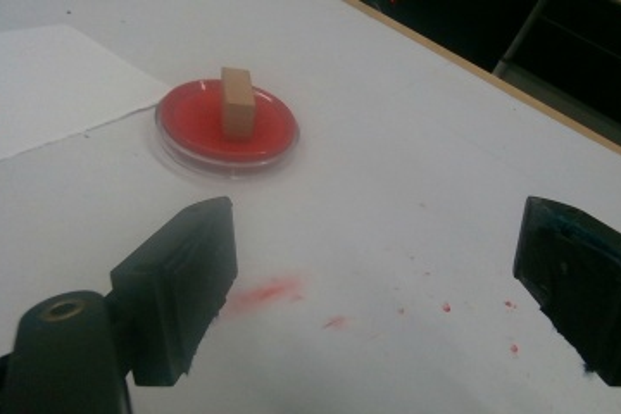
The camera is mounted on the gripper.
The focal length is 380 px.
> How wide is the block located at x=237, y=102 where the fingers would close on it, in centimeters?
1.6cm
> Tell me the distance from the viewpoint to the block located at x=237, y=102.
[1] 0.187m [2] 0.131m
[1]
